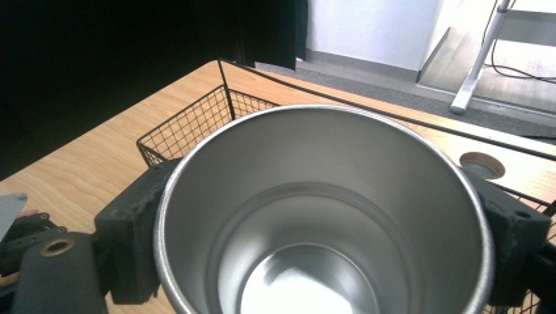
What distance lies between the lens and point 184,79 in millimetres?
597

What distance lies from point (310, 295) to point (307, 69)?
6.604 ft

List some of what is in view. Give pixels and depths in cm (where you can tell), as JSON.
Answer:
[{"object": "shiny steel cup", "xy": [295, 162]}, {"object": "basket", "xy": [190, 128], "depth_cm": 45.8}]

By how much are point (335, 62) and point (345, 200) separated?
78.61 inches

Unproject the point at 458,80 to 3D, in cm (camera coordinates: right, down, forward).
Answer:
(107.1, -45.2, 167.7)

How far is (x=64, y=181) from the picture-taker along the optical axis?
1.306ft

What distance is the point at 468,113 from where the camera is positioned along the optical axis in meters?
1.505

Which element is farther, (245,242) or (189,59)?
(189,59)

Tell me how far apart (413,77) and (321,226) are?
73.28 inches

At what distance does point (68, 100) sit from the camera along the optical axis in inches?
40.15

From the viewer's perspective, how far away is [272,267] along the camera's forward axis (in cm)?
10.9

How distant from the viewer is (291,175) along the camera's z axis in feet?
0.338

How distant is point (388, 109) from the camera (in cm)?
46.1

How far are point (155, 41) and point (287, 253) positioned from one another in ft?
4.351

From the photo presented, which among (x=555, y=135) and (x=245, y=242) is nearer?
(x=245, y=242)

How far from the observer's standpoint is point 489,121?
57.09 inches

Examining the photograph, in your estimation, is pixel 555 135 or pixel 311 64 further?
pixel 311 64

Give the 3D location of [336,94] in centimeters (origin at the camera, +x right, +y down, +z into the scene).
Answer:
(10.5, -11.1, 50.9)
